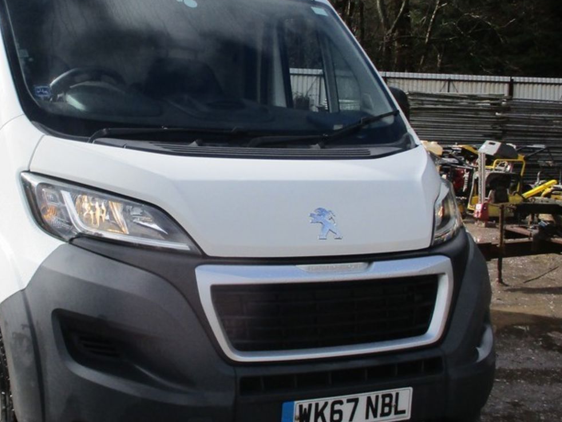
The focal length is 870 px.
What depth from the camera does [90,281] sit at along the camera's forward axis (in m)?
2.91

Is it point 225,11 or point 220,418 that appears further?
point 225,11

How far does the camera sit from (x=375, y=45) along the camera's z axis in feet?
99.4

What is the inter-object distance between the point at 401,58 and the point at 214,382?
27.6m

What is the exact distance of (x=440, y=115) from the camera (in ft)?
70.9

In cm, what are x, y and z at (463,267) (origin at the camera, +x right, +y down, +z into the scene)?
(72, 22, 358)

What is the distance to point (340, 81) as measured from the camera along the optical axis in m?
4.25

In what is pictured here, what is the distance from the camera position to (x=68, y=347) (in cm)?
296

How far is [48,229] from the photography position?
303cm

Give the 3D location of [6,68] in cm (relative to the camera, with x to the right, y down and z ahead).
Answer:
(-111, -58, 340)

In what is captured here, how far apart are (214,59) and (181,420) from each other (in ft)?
5.47

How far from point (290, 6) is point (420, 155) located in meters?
1.11

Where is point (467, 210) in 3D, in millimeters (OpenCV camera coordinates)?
(2865, -25, 13950)

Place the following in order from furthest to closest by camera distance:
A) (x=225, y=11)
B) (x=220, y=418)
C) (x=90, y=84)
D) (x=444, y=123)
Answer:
(x=444, y=123), (x=225, y=11), (x=90, y=84), (x=220, y=418)

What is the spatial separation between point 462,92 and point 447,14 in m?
8.99

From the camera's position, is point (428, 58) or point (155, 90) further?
point (428, 58)

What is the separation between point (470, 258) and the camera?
3650 mm

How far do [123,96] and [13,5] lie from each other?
0.67 m

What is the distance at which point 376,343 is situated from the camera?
10.8ft

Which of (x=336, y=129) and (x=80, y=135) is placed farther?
(x=336, y=129)

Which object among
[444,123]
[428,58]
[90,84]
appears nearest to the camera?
[90,84]

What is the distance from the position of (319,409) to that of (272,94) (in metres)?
1.49

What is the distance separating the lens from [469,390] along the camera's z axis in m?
3.48
